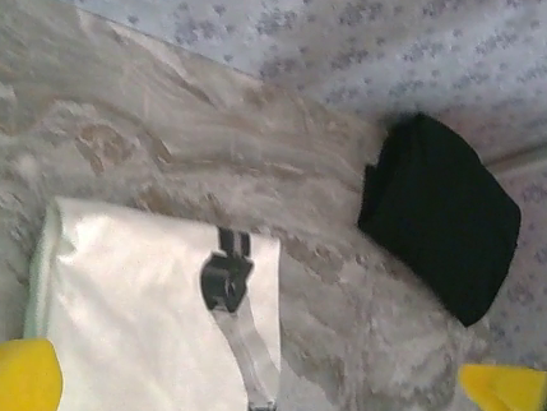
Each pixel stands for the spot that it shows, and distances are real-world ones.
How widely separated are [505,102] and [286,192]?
0.375 metres

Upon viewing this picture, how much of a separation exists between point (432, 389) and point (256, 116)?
1.453 feet

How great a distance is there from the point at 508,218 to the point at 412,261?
197 millimetres

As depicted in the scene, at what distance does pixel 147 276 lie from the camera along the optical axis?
1.358 ft

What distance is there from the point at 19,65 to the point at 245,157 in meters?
0.240

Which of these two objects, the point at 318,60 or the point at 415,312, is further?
the point at 415,312

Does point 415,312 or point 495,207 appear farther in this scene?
point 495,207

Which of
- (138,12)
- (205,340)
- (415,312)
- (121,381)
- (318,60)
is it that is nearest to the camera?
(121,381)

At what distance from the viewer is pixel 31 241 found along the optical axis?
1.303ft

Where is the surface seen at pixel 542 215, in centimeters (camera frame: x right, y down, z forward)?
(48.2, 1.7, 87.0)

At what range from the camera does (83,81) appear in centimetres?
45.8

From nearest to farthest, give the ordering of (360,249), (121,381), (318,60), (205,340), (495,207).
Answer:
(121,381)
(205,340)
(318,60)
(360,249)
(495,207)

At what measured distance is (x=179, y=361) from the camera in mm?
411

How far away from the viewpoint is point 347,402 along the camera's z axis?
57.9cm

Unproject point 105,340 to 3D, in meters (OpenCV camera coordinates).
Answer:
(-0.122, 0.097, 0.376)

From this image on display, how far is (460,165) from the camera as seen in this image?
2.411ft

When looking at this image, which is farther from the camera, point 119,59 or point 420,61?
point 420,61

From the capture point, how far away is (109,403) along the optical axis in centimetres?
36.2

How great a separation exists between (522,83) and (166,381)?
1.915ft

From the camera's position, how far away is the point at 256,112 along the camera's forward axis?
0.595 metres

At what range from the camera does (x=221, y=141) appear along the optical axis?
0.548 m

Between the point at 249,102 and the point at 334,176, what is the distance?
15.6 cm

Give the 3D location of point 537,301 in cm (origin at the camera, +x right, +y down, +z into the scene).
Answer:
(46.3, 16.9, 85.9)
